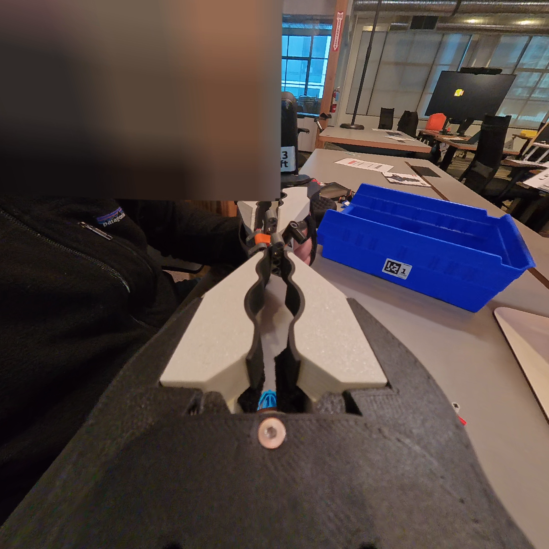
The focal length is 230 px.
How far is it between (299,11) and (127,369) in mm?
7113

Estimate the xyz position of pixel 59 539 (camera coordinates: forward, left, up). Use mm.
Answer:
(37, 34, -42)

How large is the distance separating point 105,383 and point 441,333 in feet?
1.401

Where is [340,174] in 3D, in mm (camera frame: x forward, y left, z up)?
(1070, -307, 464)

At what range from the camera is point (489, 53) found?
4.763 m

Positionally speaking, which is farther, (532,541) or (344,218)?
(344,218)

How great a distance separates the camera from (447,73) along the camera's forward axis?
14.645 ft

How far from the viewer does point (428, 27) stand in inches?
191.74

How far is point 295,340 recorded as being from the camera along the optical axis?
76 mm

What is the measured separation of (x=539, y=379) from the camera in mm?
273

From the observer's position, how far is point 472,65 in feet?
16.245

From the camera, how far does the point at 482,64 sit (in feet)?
16.030

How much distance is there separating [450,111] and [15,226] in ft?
21.918

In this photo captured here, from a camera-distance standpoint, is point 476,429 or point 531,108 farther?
point 531,108

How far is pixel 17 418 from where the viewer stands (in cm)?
18.4

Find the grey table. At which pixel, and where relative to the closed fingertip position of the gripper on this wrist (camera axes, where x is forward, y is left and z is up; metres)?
(416, 341), offset (0.159, -0.191, -0.106)

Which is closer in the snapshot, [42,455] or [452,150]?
[42,455]

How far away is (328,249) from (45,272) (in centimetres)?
39.3

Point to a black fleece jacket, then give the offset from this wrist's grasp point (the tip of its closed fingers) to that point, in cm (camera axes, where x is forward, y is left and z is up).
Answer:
(74, 282), offset (5.5, 18.1, -2.2)

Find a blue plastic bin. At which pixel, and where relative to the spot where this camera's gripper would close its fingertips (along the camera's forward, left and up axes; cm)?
(421, 246), offset (19.4, -22.1, 2.7)
